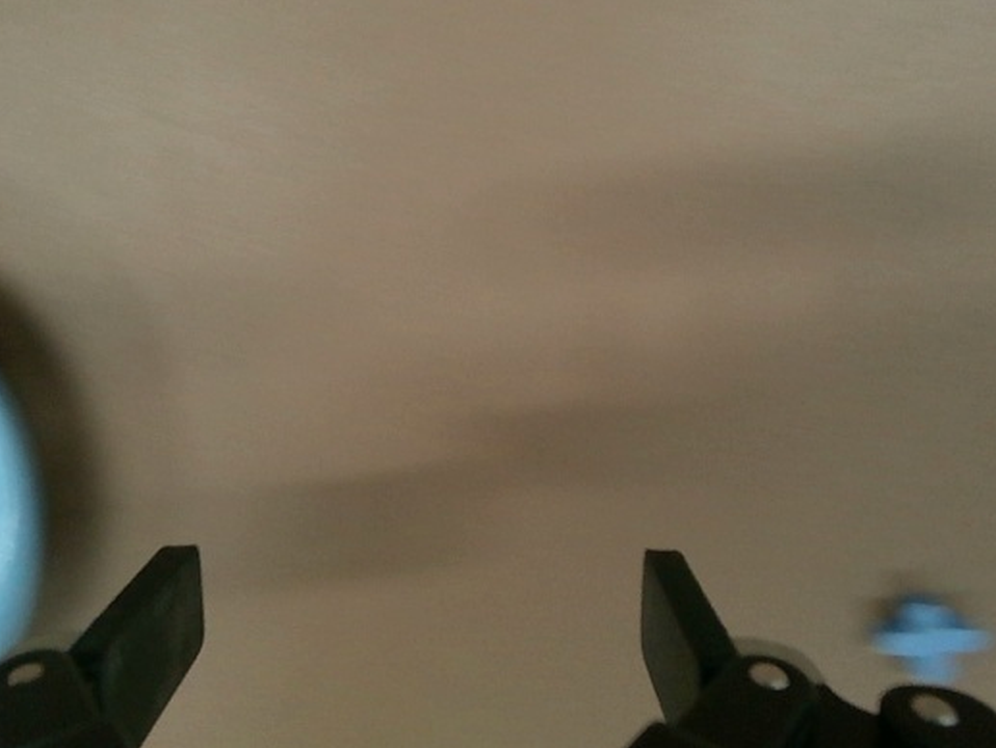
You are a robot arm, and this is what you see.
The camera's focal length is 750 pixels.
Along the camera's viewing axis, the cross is 24.2 cm out.
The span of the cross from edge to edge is 2.6 cm.
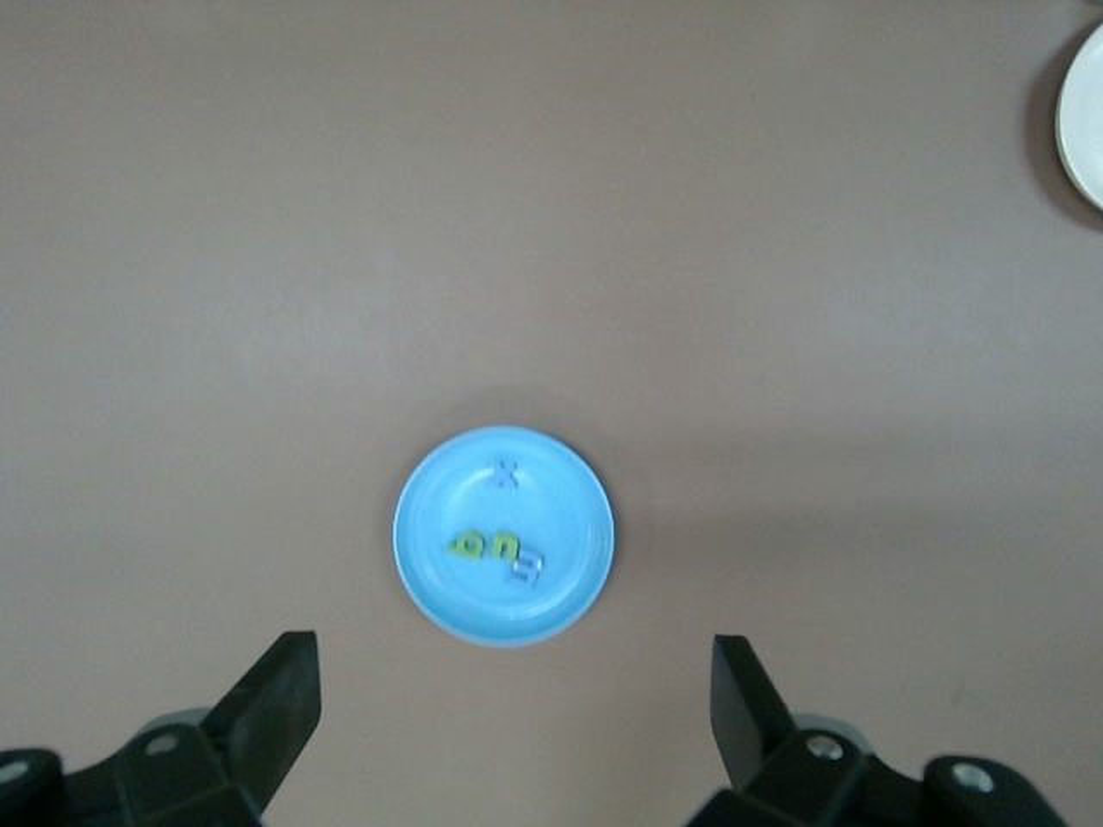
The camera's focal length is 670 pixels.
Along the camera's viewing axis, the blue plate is 62.1 cm out.
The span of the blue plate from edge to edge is 20.1 cm.
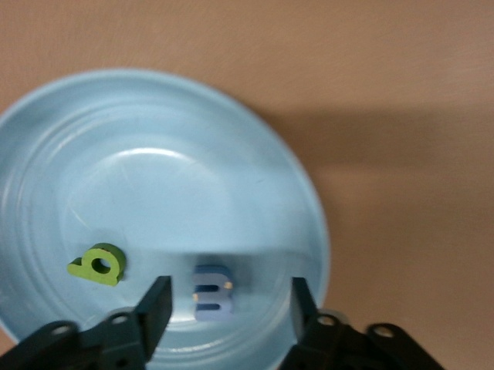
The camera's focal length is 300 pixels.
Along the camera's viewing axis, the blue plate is 15.8 cm out.
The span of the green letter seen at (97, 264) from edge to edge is 2.6 cm.
